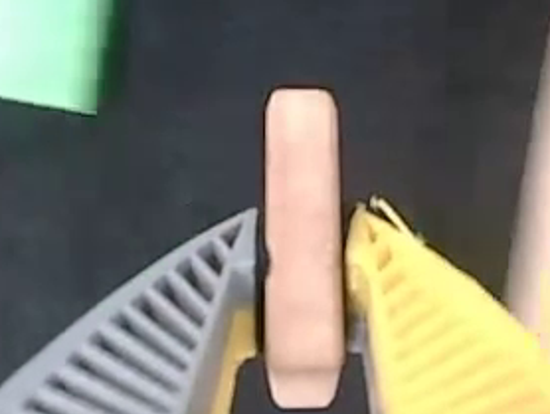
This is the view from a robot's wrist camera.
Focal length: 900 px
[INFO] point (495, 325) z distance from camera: 10.7 cm
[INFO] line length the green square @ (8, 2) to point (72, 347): 9.1 cm
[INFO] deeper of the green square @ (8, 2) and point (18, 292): point (18, 292)
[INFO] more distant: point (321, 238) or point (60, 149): point (60, 149)
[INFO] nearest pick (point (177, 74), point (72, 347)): point (72, 347)
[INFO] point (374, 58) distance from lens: 17.9 cm
